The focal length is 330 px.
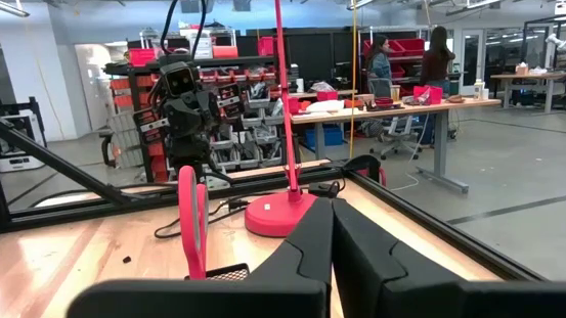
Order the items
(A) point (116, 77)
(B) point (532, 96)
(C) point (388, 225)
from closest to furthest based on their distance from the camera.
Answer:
(C) point (388, 225) → (A) point (116, 77) → (B) point (532, 96)

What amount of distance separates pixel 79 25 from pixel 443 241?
561.4 cm

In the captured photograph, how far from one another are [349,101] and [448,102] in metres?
0.79

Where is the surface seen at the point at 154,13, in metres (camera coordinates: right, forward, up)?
(-1.880, 4.868, 2.126)

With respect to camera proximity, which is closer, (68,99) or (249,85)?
(249,85)

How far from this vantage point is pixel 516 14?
16.310 ft

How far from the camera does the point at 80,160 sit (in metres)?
4.00

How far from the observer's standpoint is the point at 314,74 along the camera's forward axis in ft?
15.06

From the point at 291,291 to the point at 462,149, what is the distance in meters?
4.36

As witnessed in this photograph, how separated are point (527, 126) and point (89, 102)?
21.436 ft

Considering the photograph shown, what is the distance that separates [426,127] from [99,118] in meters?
4.63

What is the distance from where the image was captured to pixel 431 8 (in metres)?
4.99

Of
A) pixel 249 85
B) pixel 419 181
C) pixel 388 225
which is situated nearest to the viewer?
pixel 388 225

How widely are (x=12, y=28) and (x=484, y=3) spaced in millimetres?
6534

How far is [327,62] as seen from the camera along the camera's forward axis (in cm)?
459.8

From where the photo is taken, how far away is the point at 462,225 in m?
2.15

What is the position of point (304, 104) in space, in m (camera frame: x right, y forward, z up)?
(0.177, 2.678, 0.440)

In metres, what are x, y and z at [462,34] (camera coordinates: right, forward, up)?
(2.794, 5.001, 1.948)

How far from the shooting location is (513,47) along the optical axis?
16.532 ft

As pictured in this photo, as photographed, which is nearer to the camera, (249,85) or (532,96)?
(249,85)

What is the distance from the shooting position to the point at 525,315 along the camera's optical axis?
0.04m

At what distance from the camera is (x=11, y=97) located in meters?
4.53

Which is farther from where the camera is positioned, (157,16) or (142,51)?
(157,16)
